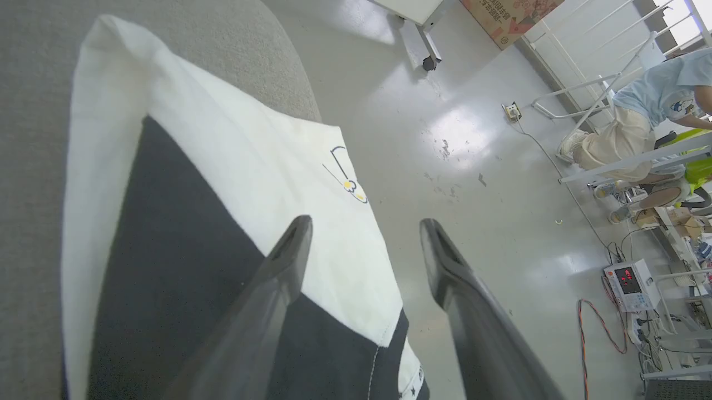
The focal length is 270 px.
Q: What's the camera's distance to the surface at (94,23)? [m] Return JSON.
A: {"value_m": 0.158}
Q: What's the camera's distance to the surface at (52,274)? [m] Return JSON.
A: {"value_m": 0.104}
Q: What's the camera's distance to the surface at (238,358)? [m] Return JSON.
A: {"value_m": 0.058}
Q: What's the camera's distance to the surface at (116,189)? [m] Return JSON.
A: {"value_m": 0.133}
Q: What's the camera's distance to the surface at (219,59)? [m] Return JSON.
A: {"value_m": 0.211}
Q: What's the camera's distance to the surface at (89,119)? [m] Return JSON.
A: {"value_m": 0.138}
